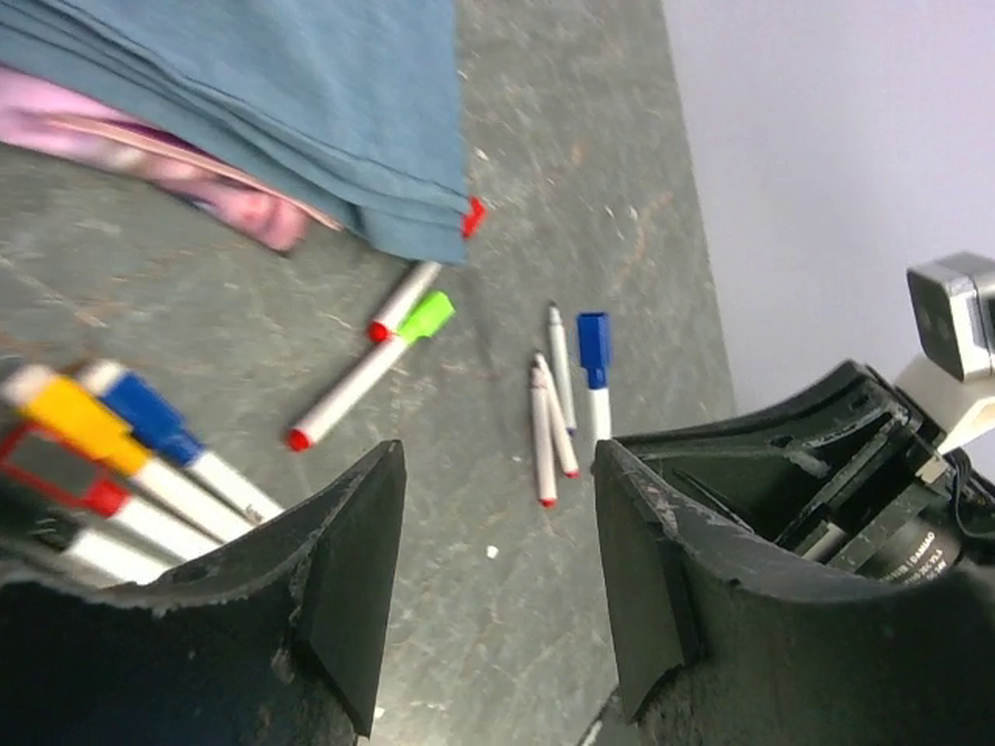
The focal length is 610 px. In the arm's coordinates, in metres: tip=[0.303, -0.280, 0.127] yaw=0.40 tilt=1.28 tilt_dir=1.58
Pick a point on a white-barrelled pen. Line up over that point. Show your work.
White-barrelled pen: pixel (540, 407)
Going straight down, the gripper lands at: (245, 469)
Offset right in the picture ≈ 0.184 m
Offset up in the picture ≈ 0.044 m
Picture right, in the arm's axes = (cos(yaw), sin(yaw)) = (cos(0.40), sin(0.40)) = (0.921, 0.389)
Picture up, in the arm's axes = (-sin(yaw), cos(yaw)) = (-0.389, 0.921)
Move = offset right · picture right + offset up · picture up = 0.184 · (0.921, 0.389) + 0.044 · (-0.389, 0.921) = (0.152, 0.112) m
Goal = tip + move = (0.303, -0.280) + (0.152, 0.112) = (0.455, -0.168) m
Length of the move = √(0.152² + 0.112²) = 0.189 m
Lined up to begin with (within 0.02 m)? 0.189 ≥ 0.02, so no
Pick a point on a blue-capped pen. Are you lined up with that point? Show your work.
Blue-capped pen: pixel (593, 325)
Going straight down, the gripper lands at: (245, 469)
Offset right in the picture ≈ 0.101 m
Offset up in the picture ≈ 0.060 m
Picture right, in the arm's axes = (cos(yaw), sin(yaw)) = (cos(0.40), sin(0.40)) = (0.921, 0.389)
Picture up, in the arm's axes = (-sin(yaw), cos(yaw)) = (-0.389, 0.921)
Move = offset right · picture right + offset up · picture up = 0.101 · (0.921, 0.389) + 0.060 · (-0.389, 0.921) = (0.070, 0.095) m
Goal = tip + move = (0.303, -0.280) + (0.070, 0.095) = (0.373, -0.185) m
Length of the move = √(0.070² + 0.095²) = 0.118 m
Lined up (within 0.02 m)? 0.118 ≥ 0.02, so no
